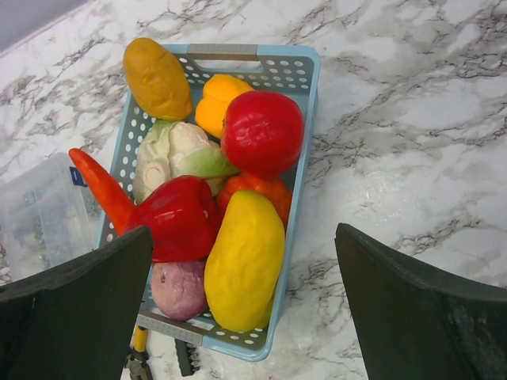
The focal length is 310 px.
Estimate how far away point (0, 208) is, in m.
0.489
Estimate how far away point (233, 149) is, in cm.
27.4
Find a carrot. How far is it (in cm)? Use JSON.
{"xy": [113, 199], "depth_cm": 31.5}
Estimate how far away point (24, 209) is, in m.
0.469
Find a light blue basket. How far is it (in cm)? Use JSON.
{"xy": [287, 70], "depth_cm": 32.6}
